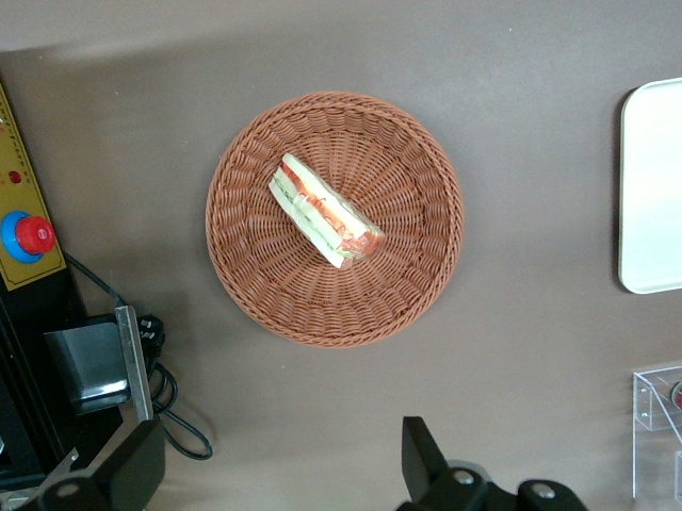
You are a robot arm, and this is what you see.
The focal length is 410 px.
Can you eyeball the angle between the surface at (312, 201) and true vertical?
49°
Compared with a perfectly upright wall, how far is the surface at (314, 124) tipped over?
31°
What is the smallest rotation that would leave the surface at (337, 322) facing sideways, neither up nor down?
34°
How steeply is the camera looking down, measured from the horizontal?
76°
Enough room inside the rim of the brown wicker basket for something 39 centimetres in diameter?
no
